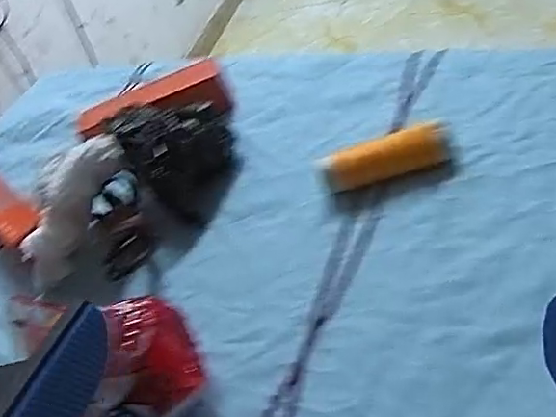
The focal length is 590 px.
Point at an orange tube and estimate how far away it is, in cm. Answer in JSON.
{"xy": [385, 156], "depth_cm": 24.6}
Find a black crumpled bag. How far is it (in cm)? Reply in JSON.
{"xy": [178, 154], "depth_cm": 26.4}
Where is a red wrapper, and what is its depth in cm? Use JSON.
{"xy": [149, 371], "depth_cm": 17.2}
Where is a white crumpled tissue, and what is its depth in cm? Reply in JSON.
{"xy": [72, 197], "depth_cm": 24.6}
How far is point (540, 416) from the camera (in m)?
0.152
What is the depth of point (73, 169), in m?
0.243
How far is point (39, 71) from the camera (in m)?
1.339
